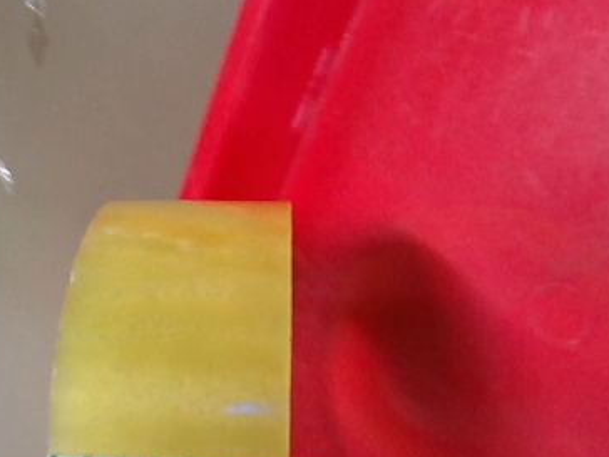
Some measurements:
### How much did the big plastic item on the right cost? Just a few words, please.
Can't tell from the photo.

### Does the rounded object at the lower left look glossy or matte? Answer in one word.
Glossy

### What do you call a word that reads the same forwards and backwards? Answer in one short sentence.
It is called a palindrome.

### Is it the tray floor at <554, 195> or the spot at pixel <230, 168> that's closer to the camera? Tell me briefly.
Going with the tray floor at <554, 195>.

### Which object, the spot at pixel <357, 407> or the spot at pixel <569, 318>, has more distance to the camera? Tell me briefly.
I think the spot at pixel <357, 407>.

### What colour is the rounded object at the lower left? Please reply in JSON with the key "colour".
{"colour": "yellow"}

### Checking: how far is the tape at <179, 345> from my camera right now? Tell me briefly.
Looks like 12.7 centimetres.

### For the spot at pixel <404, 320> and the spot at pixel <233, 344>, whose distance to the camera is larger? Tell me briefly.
I think the spot at pixel <404, 320>.

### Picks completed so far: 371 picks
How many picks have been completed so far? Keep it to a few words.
371 picks

